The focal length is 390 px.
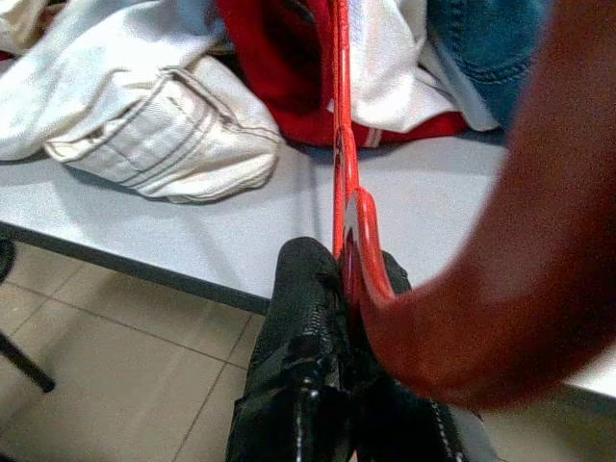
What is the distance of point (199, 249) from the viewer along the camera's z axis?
0.635 ft

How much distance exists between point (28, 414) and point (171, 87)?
95.3 centimetres

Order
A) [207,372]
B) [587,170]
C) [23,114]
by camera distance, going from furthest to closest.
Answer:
[207,372] > [23,114] > [587,170]

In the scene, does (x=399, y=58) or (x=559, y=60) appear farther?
(x=399, y=58)

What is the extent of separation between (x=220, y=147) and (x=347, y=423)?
0.549 ft

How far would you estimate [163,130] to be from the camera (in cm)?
18.9

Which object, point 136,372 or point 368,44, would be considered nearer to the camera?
point 368,44

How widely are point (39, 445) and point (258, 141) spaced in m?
0.924

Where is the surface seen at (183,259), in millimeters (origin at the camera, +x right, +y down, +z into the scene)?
(-61, 15, 190)

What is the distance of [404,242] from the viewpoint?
0.632 feet

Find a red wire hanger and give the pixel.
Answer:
(340, 115)

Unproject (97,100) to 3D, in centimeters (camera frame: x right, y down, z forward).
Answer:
(-12.9, -7.9, 23.6)

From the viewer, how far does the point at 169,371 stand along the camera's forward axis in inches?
33.90

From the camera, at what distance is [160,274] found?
19.3 centimetres

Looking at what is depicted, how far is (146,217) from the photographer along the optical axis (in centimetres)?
21.0

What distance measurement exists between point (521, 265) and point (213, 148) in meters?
0.177

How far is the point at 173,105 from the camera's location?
188 mm

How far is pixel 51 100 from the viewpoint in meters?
0.237
